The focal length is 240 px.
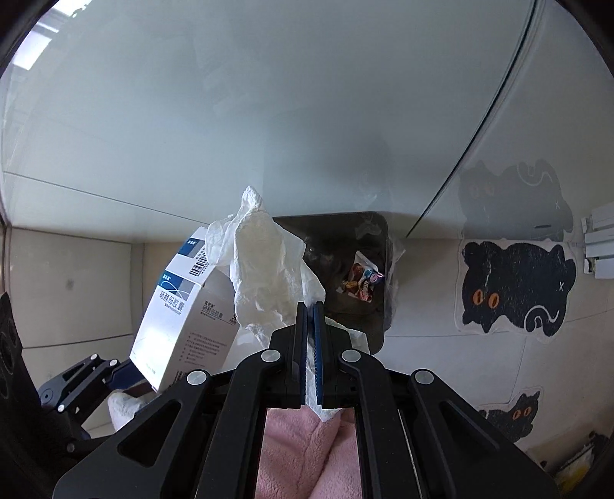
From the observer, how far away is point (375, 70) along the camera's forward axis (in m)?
0.071

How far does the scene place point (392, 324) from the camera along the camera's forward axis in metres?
0.628

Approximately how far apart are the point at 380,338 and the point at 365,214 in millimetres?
173

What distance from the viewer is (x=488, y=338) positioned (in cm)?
52.5

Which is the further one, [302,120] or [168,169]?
[168,169]

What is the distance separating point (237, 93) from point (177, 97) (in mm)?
30

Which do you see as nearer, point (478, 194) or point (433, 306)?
point (478, 194)

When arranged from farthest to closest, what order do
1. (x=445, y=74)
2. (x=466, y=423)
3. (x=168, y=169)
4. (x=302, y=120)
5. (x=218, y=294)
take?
(x=168, y=169), (x=218, y=294), (x=302, y=120), (x=445, y=74), (x=466, y=423)

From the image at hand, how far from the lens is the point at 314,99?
0.312 feet

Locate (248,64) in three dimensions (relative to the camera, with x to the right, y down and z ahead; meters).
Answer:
(-0.023, -0.074, 0.069)

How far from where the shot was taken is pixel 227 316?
14.3 centimetres

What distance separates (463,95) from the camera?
7.2 centimetres

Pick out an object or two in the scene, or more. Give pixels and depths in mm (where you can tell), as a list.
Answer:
- black cat-shaped mat (514,283)
- pale cabinet door (307,115): 109 mm
- crumpled white tissue (264,269): 117 mm

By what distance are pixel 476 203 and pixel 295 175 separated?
8.67 inches

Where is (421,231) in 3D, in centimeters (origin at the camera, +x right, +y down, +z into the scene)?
(24.4, -4.5, 45.9)

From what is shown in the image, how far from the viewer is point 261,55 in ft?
0.213

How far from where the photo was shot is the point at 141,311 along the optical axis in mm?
951
